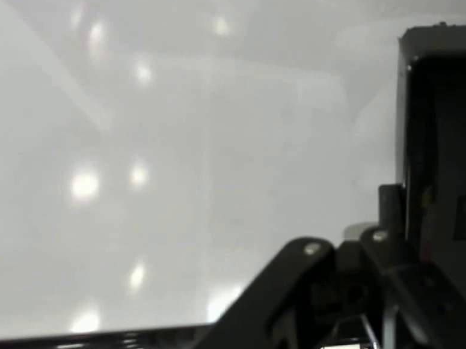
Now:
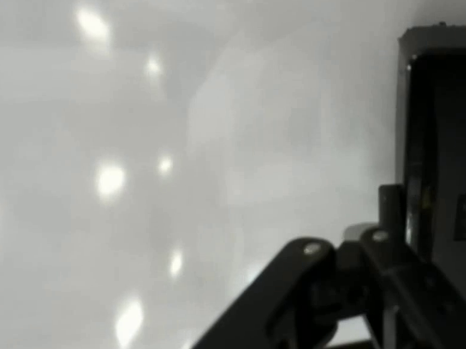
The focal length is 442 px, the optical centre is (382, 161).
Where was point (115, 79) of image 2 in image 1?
[316, 91]
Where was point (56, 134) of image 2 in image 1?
[268, 123]
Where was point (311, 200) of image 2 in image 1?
hidden
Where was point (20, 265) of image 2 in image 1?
[212, 214]
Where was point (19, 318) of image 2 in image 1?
[196, 255]
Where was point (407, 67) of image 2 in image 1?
moved
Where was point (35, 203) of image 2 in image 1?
[238, 170]
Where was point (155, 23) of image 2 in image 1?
[351, 59]
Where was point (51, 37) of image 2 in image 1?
[287, 61]
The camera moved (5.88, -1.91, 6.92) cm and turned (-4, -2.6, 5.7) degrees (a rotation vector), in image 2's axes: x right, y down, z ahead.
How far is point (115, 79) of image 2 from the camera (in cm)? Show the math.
Same point in image 1: (316, 91)
Lens distortion: small
Corrected for the turn = (316, 91) rotated by (4, 2.6, -5.7) degrees = (327, 66)
Disparity in x = 327 - 115 = 212 px
Pixels from centre = 327 - 382 = -55 px
Depth = (focal length * move right - pixels from centre * move ahead) / disparity = (442 * 5.88 - (-55) * 6.92) / 212 = (2598.96 - (-380.6)) / 212 = 2979.56 / 212 = 14.1 cm
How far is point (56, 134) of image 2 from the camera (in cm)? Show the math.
Same point in image 1: (268, 123)
Lens distortion: small
Corrected for the turn = (268, 123) rotated by (4, 2.6, -5.7) degrees = (284, 103)
Disparity in x = 284 - 56 = 228 px
Pixels from centre = 284 - 382 = -98 px
Depth = (focal length * move right - pixels from centre * move ahead) / disparity = (442 * 5.88 - (-98) * 6.92) / 228 = (2598.96 - (-678.16)) / 228 = 3277.12 / 228 = 14.4 cm
